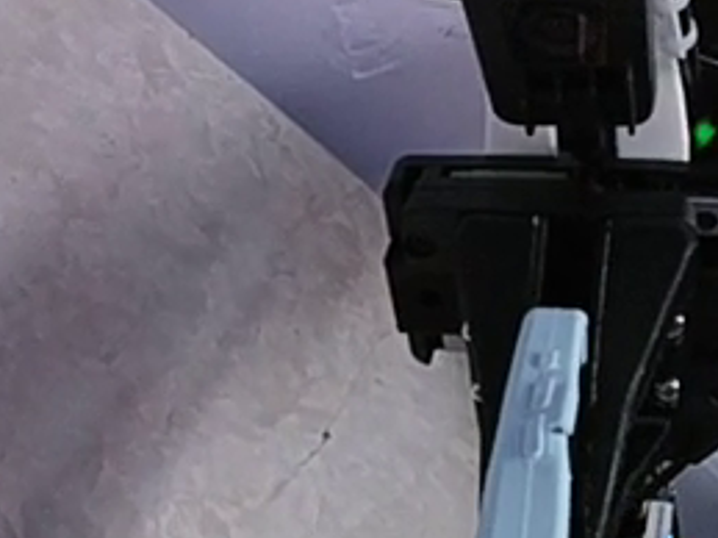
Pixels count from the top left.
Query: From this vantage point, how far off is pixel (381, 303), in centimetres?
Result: 56 cm
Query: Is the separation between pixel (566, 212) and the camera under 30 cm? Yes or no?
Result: yes
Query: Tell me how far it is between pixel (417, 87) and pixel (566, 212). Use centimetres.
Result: 49 cm
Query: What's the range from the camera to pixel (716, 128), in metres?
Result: 0.29 m
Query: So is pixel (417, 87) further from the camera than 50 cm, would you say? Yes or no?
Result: yes
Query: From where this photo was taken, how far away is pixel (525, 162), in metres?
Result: 0.24 m
